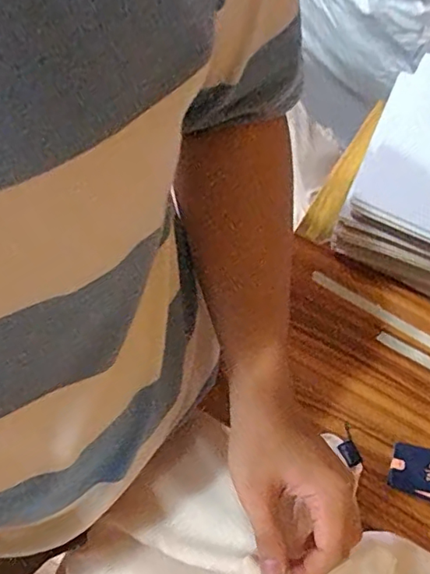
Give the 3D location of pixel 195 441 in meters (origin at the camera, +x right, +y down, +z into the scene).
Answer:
(-0.018, 0.147, 0.487)

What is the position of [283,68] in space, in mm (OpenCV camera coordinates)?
(46, -135, 390)

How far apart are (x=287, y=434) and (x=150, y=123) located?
0.212 meters

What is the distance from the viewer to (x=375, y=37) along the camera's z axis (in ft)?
4.084

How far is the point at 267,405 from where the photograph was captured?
369mm

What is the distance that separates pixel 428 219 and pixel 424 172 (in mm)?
53

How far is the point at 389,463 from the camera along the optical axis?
19.74 inches

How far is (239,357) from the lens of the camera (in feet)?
1.277

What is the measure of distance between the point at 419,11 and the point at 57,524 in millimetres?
1135

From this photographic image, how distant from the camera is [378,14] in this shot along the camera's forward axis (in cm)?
120.0

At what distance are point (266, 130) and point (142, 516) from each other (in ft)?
1.071

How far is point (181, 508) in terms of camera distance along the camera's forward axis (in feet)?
1.426

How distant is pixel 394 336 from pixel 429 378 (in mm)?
57

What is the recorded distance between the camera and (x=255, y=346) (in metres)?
0.389

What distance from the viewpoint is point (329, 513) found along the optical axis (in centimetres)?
33.1

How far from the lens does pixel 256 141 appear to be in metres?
0.406

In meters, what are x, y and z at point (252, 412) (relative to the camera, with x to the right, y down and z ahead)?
(0.027, 0.090, 0.369)
